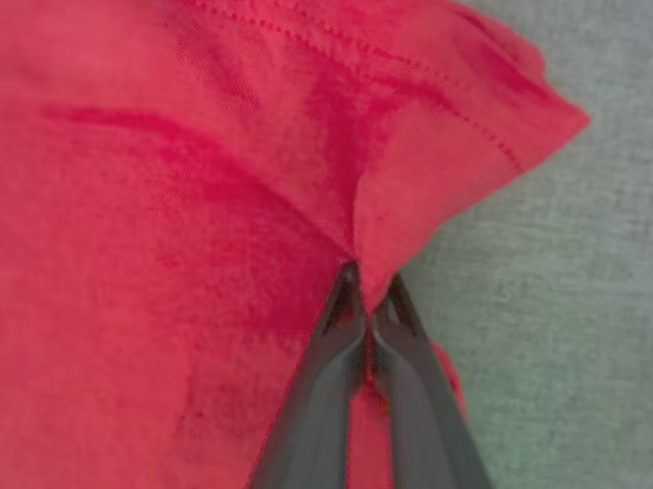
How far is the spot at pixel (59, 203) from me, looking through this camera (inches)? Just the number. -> 4.1
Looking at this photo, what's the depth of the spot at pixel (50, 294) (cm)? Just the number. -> 10.3
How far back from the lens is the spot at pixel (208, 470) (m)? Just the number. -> 0.102
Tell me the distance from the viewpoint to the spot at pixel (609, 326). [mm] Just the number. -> 86
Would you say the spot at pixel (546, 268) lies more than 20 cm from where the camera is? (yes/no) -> No
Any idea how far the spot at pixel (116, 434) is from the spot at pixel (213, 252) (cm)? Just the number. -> 5.1
